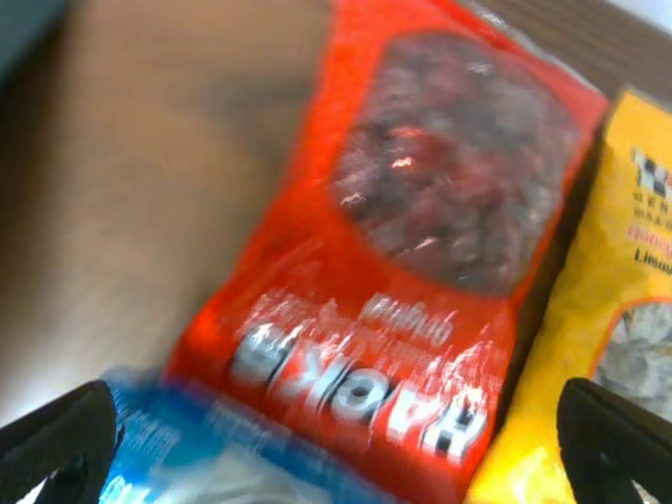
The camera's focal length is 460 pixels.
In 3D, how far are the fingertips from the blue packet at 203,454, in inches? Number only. 1.7
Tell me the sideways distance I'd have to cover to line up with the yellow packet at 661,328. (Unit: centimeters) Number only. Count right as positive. 11.4
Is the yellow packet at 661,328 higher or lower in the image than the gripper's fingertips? higher
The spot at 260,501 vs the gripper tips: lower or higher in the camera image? lower
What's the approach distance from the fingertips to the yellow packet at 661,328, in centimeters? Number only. 5.8
